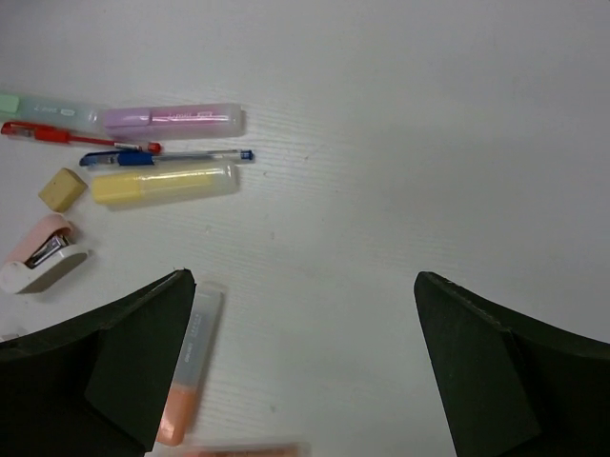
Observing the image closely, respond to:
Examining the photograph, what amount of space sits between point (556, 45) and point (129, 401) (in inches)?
14.15

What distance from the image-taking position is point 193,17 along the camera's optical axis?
32.5cm

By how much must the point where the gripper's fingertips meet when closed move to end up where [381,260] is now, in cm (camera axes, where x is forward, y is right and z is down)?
(13.5, 6.0, 0.4)

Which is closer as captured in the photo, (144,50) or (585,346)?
(585,346)

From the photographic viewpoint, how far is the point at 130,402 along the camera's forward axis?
9.9 centimetres

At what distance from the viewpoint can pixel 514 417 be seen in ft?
0.257

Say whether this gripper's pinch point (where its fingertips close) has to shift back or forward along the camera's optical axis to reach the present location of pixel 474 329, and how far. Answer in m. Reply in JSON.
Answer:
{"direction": "back", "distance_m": 0.052}

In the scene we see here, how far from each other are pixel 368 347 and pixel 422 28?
0.840 ft

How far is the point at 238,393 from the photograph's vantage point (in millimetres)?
285

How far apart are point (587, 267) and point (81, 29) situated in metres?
0.461

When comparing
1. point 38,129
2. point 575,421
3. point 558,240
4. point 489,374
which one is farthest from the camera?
point 38,129

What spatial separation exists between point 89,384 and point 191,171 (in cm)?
23.4

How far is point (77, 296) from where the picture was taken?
309mm

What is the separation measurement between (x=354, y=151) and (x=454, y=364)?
0.691ft

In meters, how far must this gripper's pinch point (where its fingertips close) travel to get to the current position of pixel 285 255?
0.144

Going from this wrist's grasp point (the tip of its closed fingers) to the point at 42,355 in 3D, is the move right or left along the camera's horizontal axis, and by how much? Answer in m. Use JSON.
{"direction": "left", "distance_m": 0.047}

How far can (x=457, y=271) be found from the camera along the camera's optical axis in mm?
277

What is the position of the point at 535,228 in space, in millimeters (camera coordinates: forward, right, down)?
(274, 172, 1)

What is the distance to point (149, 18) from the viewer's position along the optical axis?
0.330 metres

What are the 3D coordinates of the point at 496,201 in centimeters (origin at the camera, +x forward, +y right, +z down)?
(27.9, 14.5, -1.9)

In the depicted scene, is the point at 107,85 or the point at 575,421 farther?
the point at 107,85

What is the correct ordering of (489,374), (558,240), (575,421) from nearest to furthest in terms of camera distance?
(575,421) → (489,374) → (558,240)

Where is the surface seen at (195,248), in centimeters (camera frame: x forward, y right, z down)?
(30.2, -8.5, 1.8)

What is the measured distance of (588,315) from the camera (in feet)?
0.866

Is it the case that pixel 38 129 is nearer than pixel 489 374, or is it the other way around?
pixel 489 374

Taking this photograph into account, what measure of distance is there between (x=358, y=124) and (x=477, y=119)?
0.297 feet

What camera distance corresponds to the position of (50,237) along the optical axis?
296 mm
